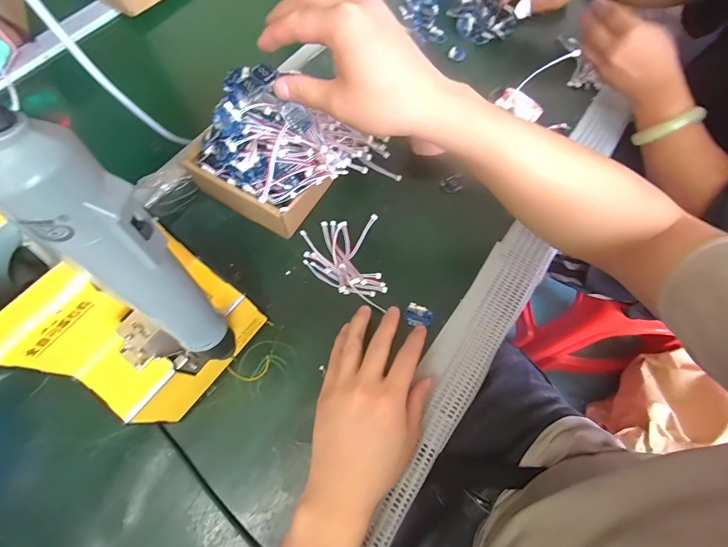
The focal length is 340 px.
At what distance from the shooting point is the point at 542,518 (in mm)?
319

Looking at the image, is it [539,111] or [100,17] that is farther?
[100,17]

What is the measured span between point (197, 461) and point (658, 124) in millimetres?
620

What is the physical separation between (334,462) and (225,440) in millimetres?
122

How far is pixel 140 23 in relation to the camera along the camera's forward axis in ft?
2.038

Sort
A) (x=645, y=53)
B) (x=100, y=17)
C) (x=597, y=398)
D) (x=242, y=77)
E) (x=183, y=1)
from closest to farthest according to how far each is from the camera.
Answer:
1. (x=242, y=77)
2. (x=645, y=53)
3. (x=100, y=17)
4. (x=183, y=1)
5. (x=597, y=398)

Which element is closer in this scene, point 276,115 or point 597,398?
point 276,115

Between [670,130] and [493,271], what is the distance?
0.273 metres

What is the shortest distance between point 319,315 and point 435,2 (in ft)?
1.777

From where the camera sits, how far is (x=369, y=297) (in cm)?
36.5

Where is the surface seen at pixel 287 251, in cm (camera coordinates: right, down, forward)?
(-8.6, -2.4, 39.3)

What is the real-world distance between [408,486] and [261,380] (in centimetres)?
16.6

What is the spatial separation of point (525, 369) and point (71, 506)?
0.539m

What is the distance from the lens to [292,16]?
0.779 ft

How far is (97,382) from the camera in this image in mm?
265

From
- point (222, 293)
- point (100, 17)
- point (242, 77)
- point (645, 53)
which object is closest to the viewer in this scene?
point (222, 293)

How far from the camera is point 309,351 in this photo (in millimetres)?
348

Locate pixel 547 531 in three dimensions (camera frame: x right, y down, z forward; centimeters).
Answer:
(16.9, 23.8, 30.7)

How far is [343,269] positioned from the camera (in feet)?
1.232

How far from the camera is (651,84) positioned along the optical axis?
0.393 m

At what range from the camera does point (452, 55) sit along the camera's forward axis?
1.692 ft

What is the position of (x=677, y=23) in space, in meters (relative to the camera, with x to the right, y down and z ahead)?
(0.516, -0.409, 0.558)

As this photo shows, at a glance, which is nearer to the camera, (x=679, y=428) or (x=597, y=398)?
(x=679, y=428)
